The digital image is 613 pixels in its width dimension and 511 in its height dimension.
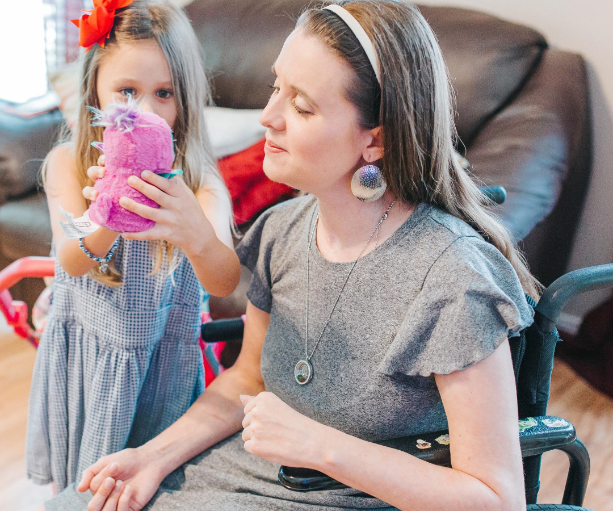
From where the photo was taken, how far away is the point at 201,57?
1.57 metres

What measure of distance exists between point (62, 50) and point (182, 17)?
247cm

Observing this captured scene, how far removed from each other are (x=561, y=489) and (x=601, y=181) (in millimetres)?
1178

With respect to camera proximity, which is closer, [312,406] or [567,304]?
[312,406]

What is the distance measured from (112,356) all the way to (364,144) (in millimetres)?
631

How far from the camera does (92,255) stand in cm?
100

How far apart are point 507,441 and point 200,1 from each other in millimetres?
2535

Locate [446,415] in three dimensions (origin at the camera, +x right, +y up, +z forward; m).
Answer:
(0.21, -0.24, 0.87)

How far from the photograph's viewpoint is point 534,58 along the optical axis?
1.97 metres

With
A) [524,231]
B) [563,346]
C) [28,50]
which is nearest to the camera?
[524,231]

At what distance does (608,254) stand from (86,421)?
198cm

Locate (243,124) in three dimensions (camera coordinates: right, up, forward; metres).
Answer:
(-0.23, 0.48, 2.12)

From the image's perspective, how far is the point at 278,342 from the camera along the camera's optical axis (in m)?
1.02

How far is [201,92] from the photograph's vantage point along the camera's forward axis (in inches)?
47.4

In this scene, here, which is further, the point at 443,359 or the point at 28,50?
the point at 28,50

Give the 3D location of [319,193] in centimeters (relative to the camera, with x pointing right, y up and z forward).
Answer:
(2, 10, 91)

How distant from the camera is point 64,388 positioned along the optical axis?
118cm

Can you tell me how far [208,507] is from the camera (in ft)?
2.98

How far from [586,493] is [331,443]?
121cm

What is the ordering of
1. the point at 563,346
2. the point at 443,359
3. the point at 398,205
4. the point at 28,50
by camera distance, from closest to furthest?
the point at 443,359
the point at 398,205
the point at 563,346
the point at 28,50

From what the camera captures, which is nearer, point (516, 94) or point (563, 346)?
point (516, 94)

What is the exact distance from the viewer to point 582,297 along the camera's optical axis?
2391 millimetres

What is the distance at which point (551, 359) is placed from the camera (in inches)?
33.8
